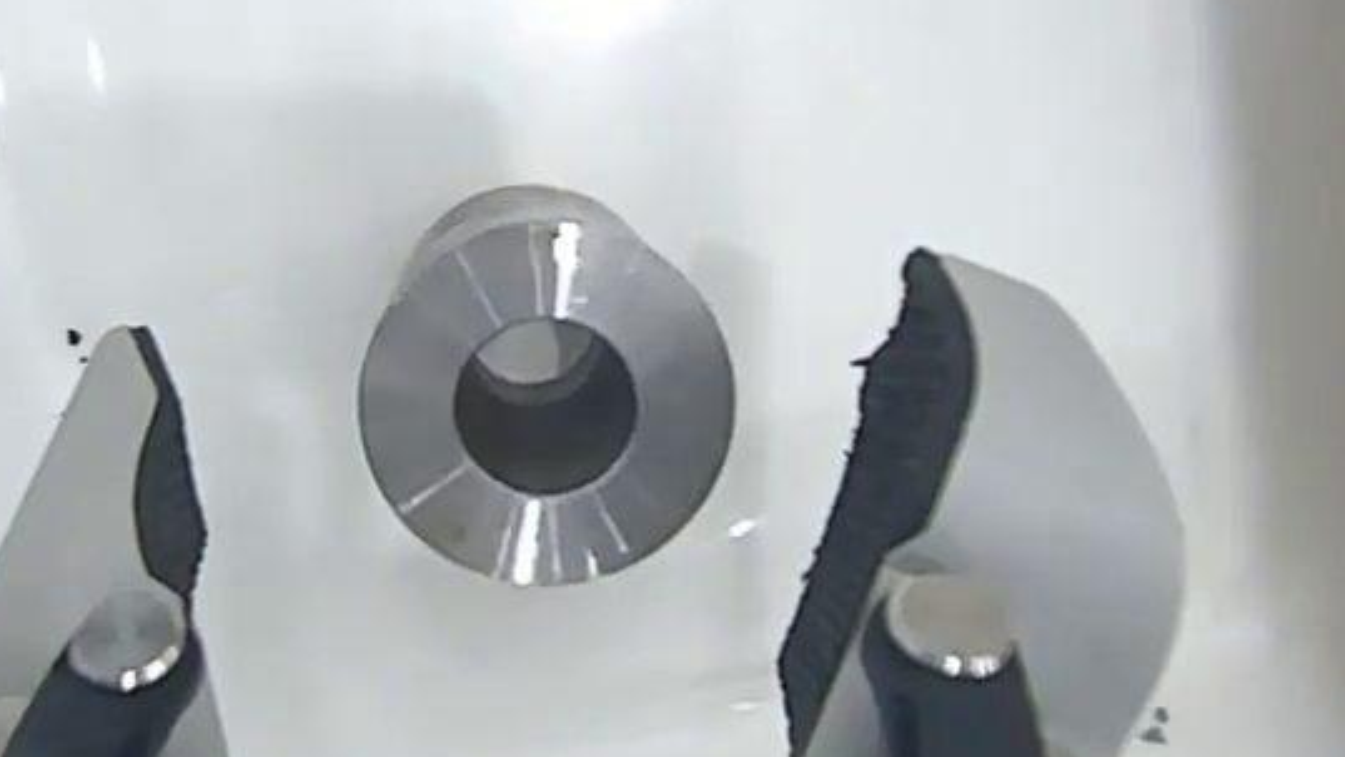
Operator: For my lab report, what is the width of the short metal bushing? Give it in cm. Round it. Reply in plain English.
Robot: Best guess: 4 centimetres.
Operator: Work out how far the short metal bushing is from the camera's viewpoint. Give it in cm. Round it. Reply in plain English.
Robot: Somewhere near 12 centimetres.
